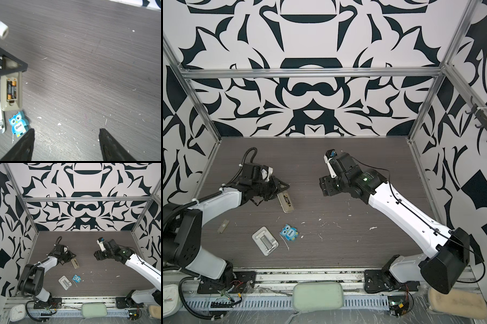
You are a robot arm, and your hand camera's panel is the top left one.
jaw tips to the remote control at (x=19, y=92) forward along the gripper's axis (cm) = 15.0
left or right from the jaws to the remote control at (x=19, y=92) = left
